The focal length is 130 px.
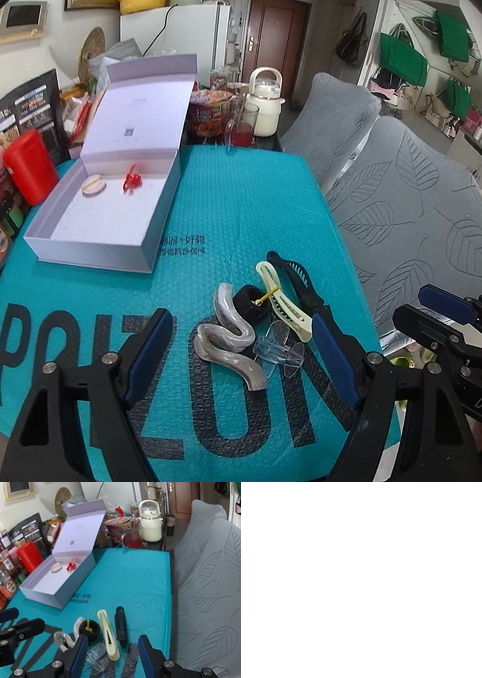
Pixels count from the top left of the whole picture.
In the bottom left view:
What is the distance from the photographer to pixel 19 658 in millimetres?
237

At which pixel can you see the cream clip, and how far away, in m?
(107,634), 0.262 m

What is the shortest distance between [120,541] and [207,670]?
0.490m

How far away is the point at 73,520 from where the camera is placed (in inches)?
22.78

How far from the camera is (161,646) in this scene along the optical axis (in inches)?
9.24

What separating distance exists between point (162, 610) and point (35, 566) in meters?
0.587

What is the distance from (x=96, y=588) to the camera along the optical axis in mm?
403

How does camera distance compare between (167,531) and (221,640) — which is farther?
(167,531)

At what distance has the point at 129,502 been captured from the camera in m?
0.998

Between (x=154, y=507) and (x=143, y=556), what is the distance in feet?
0.862

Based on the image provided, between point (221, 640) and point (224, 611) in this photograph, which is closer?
point (221, 640)

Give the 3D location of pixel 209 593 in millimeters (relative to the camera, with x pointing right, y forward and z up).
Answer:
(250, 317, -28)

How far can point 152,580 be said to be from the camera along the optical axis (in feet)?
1.263

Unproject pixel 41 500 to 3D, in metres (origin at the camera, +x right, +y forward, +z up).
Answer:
(-0.533, 0.716, 0.600)

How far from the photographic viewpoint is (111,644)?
0.235 m

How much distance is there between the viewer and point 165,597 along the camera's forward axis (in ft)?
1.083

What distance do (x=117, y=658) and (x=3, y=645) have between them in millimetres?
214
